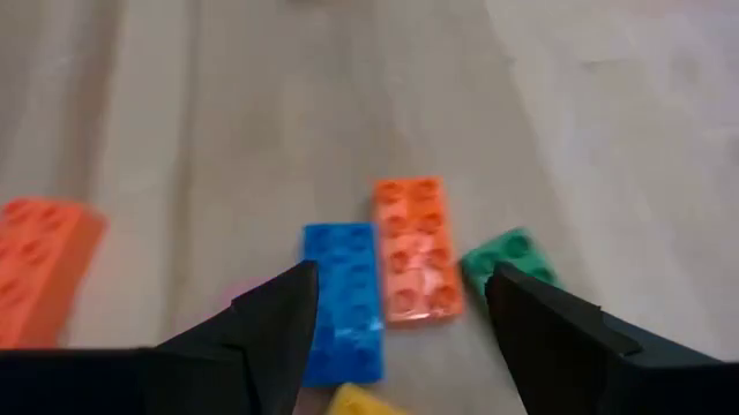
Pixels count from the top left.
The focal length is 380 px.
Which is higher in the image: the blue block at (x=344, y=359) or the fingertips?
In the image, the fingertips appear higher than the blue block at (x=344, y=359).
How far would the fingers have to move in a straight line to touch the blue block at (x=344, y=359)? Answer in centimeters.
I estimate 5.4 cm.
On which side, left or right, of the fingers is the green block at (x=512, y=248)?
Right, judging by the image.
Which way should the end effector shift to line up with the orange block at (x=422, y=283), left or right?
Going by the photo, right.
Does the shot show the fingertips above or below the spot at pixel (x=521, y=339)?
The fingertips appear above the spot at pixel (x=521, y=339) in the shot.
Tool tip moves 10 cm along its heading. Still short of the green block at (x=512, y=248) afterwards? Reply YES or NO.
NO
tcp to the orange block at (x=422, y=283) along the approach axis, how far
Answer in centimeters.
The orange block at (x=422, y=283) is 3.8 cm ahead.
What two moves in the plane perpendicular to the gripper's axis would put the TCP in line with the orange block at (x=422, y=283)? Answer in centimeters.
Move the gripper 1.1 cm right and 2.6 cm down.
